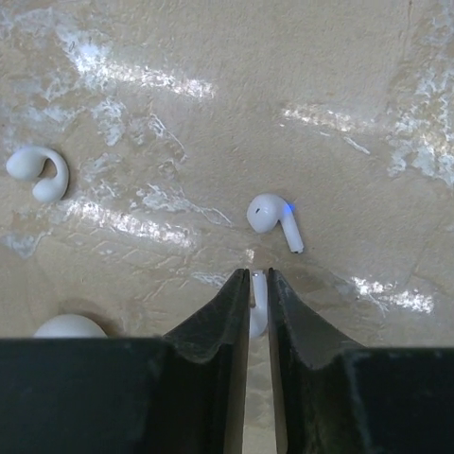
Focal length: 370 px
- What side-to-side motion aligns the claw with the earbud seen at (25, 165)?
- Left: 10.7 centimeters
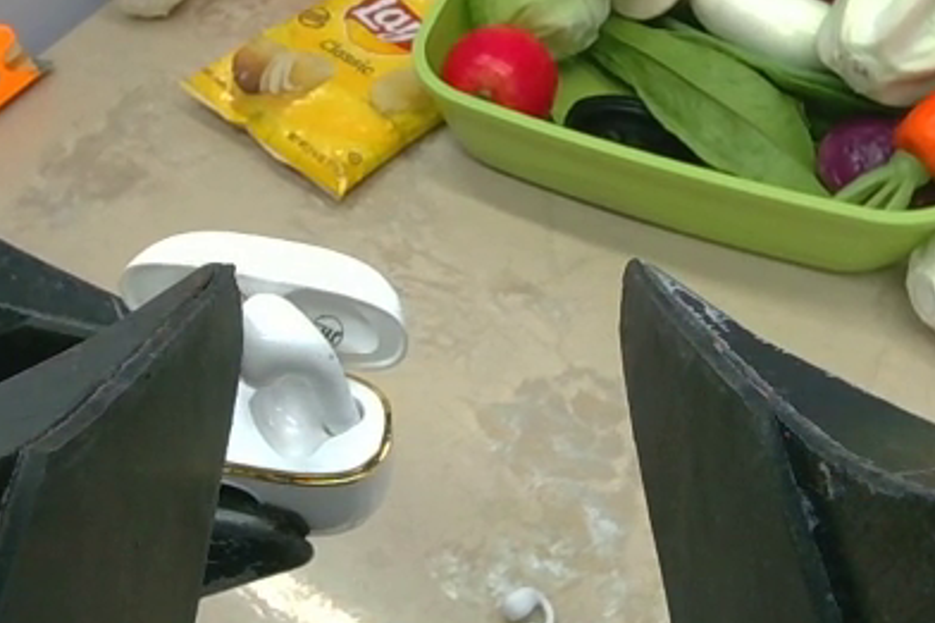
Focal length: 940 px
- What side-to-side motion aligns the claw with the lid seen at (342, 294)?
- Left: 1.5 centimeters
